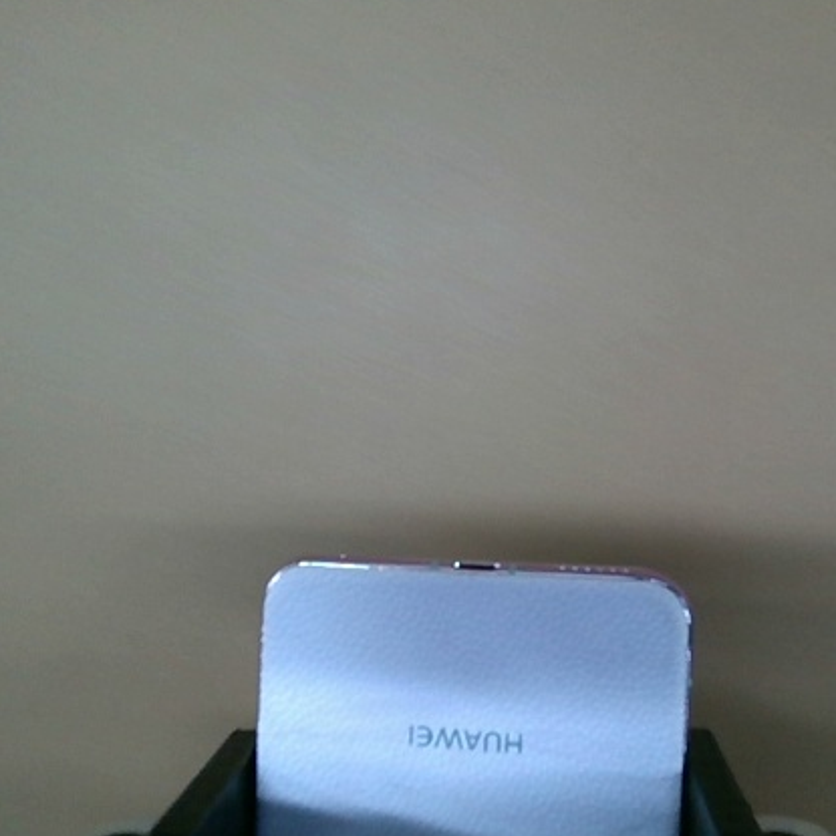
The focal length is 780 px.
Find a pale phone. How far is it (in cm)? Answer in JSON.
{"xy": [476, 724], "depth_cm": 13.1}
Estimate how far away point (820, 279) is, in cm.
20.7
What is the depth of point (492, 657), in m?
0.131
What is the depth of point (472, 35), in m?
0.199
